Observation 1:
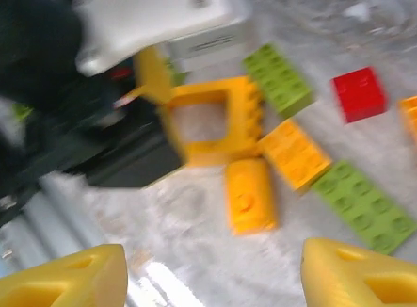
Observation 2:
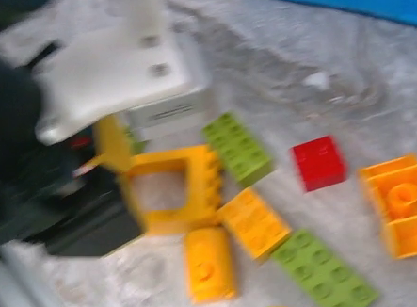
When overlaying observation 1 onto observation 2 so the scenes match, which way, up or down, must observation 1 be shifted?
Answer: Down.
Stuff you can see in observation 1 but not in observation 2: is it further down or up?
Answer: Down.
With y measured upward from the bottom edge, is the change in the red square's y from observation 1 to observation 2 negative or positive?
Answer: Negative.
